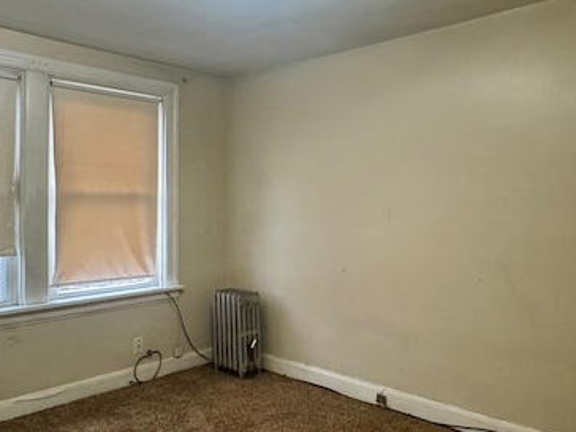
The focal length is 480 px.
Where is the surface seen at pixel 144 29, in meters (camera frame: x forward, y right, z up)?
(3.01, -0.85, 1.14)

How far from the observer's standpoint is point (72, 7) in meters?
2.68

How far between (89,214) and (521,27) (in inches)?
119

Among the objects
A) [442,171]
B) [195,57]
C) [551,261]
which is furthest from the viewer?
[195,57]

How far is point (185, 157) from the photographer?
399cm

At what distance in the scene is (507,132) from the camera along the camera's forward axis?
2542 mm

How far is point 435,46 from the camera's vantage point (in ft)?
9.33

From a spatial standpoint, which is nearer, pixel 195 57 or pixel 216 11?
pixel 216 11

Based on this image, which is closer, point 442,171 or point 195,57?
point 442,171

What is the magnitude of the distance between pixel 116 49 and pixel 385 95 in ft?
6.21

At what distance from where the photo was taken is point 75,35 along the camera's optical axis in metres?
3.18

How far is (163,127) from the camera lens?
3881 mm

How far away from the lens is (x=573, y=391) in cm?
233

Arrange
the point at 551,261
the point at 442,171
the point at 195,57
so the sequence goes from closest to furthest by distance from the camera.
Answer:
1. the point at 551,261
2. the point at 442,171
3. the point at 195,57

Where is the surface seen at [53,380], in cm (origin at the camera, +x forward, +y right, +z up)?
(332, -151, -107)

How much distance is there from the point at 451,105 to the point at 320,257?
1428 mm

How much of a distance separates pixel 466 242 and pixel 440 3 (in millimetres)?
1322

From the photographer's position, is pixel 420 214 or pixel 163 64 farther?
pixel 163 64

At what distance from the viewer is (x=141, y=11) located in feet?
8.93

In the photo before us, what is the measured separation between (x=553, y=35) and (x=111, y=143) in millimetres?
2941

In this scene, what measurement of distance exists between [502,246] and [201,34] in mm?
2206

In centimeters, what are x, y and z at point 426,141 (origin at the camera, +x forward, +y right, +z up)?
(290, 86, 46)

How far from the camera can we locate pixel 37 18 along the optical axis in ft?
9.42
